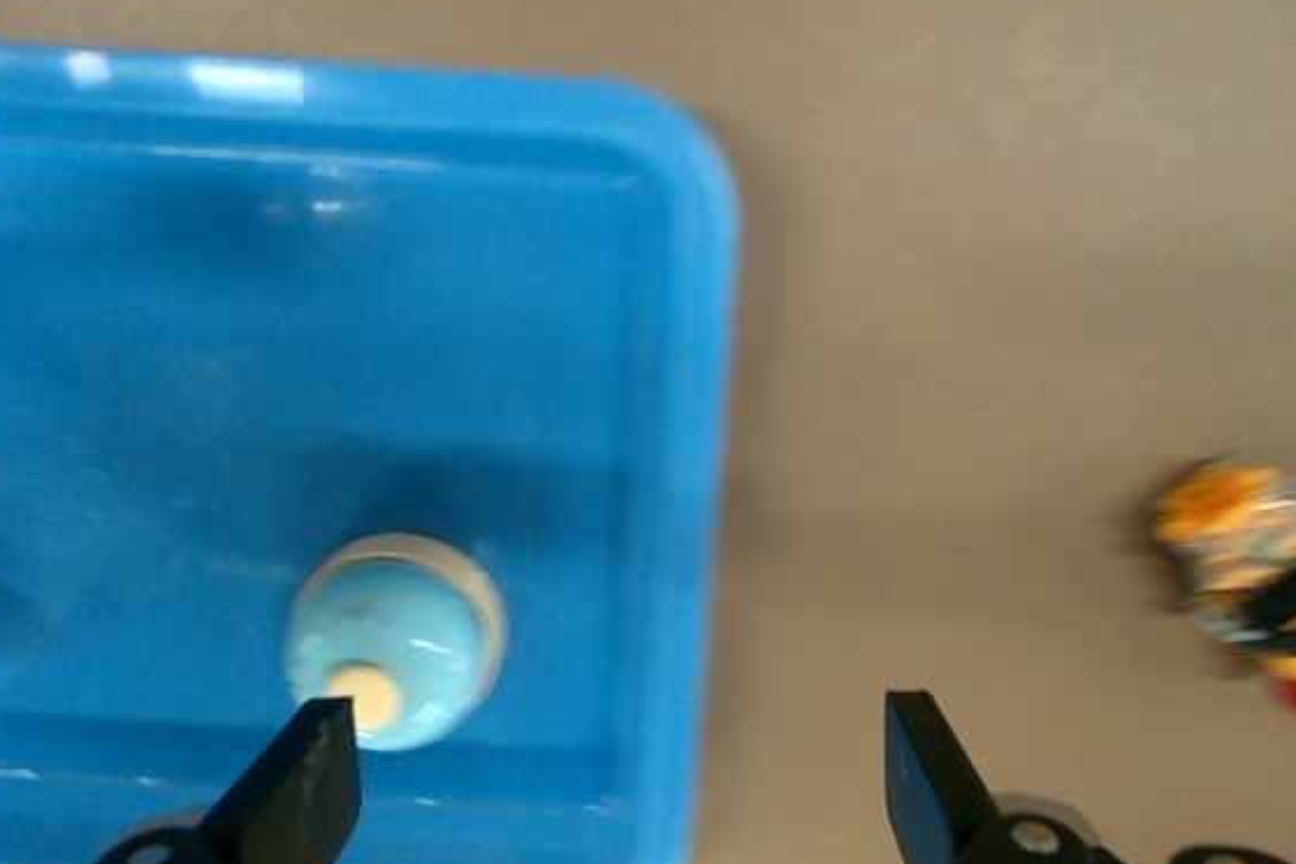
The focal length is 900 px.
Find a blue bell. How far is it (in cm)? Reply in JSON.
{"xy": [392, 640], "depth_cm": 25.4}
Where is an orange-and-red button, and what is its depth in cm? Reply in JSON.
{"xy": [1278, 591], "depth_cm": 25.3}
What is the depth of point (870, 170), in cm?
25.4
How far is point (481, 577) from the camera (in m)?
0.282
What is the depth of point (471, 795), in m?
0.306
